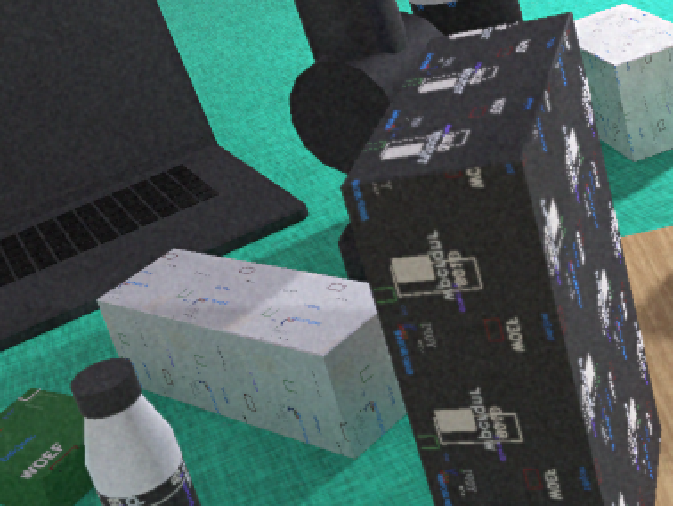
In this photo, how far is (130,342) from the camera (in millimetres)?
775

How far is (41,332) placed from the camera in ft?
2.992

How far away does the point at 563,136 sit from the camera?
0.478m

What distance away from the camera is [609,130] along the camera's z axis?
93.4 cm

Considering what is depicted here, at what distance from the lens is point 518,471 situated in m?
0.466

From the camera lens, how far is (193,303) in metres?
0.734

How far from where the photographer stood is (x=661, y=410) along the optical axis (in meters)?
0.639

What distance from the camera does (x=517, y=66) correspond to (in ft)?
1.601

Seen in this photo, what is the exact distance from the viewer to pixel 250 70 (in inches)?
55.84

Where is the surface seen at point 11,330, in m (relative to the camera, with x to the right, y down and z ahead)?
(-0.247, 0.060, 0.906)
